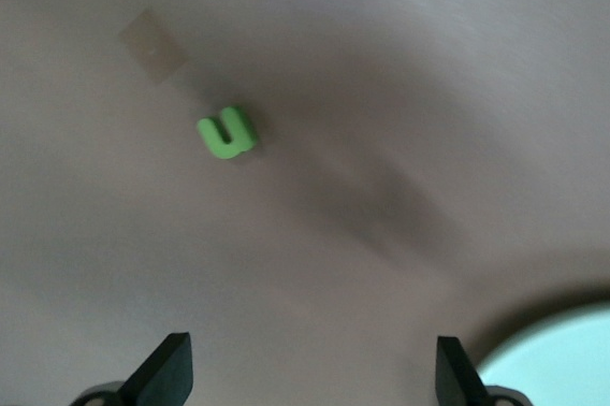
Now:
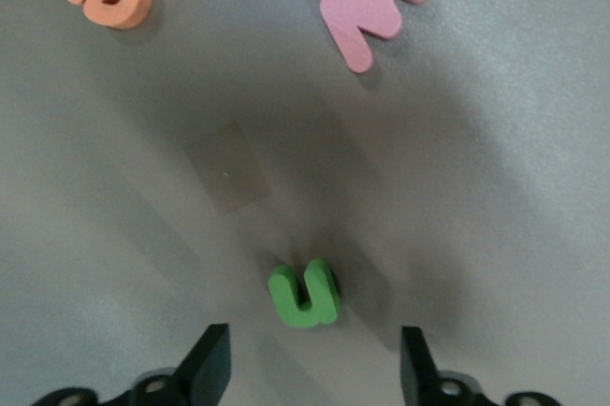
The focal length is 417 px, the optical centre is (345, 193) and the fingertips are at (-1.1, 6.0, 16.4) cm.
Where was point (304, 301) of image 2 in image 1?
[230, 139]
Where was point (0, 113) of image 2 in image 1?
out of view
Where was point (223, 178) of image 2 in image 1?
[152, 54]
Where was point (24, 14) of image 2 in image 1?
out of view
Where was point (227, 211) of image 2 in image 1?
[160, 79]
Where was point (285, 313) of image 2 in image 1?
[214, 148]
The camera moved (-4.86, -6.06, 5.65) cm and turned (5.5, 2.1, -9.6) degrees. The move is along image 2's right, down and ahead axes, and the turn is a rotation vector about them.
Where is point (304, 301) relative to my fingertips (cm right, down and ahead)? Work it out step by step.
In image 1: (230, 139)
Lens distortion: small
Corrected for the turn = (230, 139) rotated by (-5.5, -2.1, 9.6) degrees = (222, 159)
Parallax in y = 159 - 301 = -142 px
Pixels from centre = 159 - 193 = -34 px
Depth = (focal length * move down - pixels from centre * move ahead) / parallax = (417 * (-6.06) - (-34) * 5.65) / (-142) = (-2527.02 - (-192.1)) / (-142) = -2334.92 / (-142) = 16.4 cm
Right of the camera = (x - centre x) * depth / focal length = (304 - 345) * 16.4 / 417 = -1.6 cm
Down from the camera = (y - centre y) * depth / focal length = (301 - 193) * 16.4 / 417 = 4.2 cm
From the fingertips = (right, down, depth) - fingertips = (-1.6, 4.2, 16.4) - (-1.1, 6.0, 16.4) = (-0.5, -1.8, 0.0) cm
Would closing now pinch that exact spot? maybe
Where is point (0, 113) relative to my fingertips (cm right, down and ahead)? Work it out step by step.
In image 1: out of view, so can't triangulate
Estimated depth ≈ 15.8 cm
Right of the camera = (x - centre x) * depth / focal length = (0 - 345) * 15.8 / 417 = -13.1 cm
Down from the camera = (y - centre y) * depth / focal length = (113 - 193) * 15.8 / 417 = -3.0 cm
From the fingertips = (right, down, depth) - fingertips = (-13.1, -3.0, 15.8) - (-1.1, 6.0, 16.4) = (-12.0, -9.0, -0.6) cm
Would closing now pinch that exact spot? no
